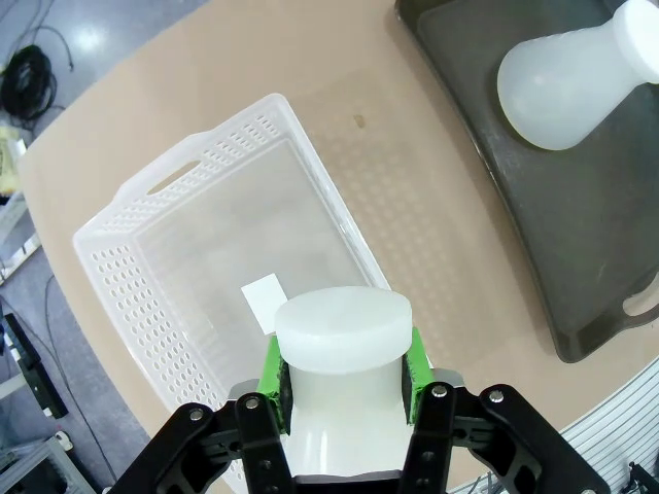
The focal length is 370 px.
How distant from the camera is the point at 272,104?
0.244 m

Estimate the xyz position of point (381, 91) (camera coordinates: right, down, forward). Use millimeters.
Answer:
(46, -142, 305)

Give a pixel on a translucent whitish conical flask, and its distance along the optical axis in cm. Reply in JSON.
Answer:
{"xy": [343, 355], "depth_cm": 11.6}

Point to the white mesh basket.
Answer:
[222, 267]

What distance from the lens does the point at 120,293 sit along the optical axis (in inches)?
11.40

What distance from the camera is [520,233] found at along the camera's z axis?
311mm

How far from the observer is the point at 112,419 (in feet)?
4.419

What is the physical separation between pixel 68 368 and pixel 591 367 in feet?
5.942

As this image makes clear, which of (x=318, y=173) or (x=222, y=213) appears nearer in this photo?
(x=318, y=173)

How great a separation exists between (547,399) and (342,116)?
0.367 meters

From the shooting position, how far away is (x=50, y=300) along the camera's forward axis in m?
1.284

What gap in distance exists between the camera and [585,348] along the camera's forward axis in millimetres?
313

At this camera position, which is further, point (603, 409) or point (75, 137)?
point (603, 409)

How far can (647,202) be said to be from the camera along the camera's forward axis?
0.304 meters

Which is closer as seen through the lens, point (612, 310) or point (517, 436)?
point (517, 436)

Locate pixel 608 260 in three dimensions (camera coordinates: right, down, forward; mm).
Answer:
(295, 9, 318)

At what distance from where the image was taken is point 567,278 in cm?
32.2

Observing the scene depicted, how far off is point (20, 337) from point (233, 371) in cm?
169.3

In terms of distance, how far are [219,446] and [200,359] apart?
0.877ft
